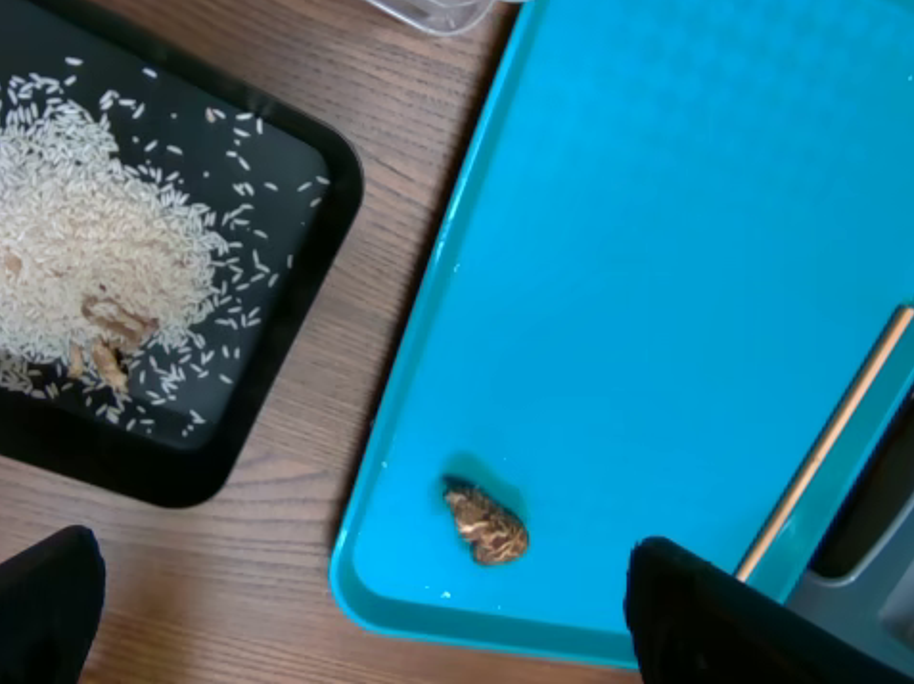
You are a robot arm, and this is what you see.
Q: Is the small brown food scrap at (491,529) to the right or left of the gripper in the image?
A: right
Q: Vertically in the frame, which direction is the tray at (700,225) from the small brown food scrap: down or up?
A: up
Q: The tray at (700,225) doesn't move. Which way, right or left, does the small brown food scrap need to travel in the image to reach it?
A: right
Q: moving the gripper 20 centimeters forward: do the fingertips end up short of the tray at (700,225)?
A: yes
